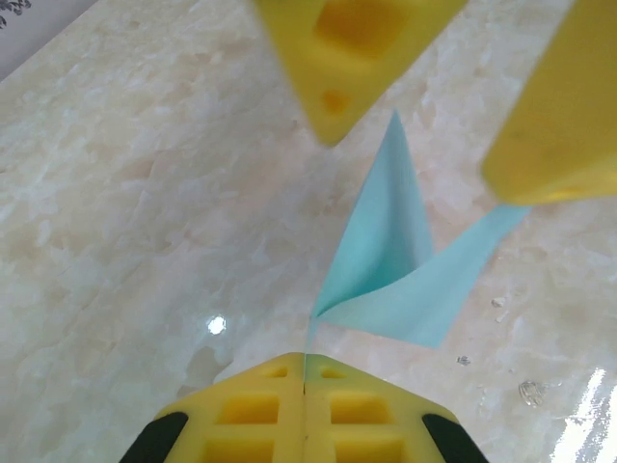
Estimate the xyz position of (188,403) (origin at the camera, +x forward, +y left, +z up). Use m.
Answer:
(0.067, 0.020, -0.030)

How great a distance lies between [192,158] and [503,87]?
0.915ft

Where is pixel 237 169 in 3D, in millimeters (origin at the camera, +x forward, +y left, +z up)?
(331, 56, 57)

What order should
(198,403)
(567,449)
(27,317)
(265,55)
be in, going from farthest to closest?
(265,55)
(27,317)
(567,449)
(198,403)

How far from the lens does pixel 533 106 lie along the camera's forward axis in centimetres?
7.4

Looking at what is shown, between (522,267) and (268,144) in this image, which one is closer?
(522,267)

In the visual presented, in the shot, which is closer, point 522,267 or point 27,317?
point 522,267

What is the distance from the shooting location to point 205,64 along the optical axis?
1.283 ft

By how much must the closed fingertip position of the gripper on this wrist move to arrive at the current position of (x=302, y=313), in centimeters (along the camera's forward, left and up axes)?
(17.9, 0.1, -2.2)

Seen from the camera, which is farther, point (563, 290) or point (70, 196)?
point (70, 196)

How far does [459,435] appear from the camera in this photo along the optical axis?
0.058m

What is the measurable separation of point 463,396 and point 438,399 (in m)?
0.015

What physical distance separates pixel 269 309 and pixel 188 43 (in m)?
0.309

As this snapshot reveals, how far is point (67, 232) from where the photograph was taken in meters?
0.334

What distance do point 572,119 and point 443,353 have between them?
209 mm

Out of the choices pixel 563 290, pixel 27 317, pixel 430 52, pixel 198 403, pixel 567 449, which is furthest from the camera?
pixel 430 52

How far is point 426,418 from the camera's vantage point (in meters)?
0.062

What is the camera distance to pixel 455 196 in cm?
28.8

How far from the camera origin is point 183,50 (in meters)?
0.406

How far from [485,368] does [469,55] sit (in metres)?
0.270

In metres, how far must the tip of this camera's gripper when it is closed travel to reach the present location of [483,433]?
0.190

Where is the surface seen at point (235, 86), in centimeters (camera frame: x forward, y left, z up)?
(37.1, 6.5, 14.6)

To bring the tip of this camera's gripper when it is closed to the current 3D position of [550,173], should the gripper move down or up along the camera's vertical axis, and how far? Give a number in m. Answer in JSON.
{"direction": "up", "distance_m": 0.046}

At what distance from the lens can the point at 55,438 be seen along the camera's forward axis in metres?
0.265

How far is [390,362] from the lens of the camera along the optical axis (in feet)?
0.820

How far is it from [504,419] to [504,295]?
77 millimetres

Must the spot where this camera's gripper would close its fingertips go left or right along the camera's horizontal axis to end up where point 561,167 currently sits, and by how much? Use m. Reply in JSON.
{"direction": "right", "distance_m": 0.048}
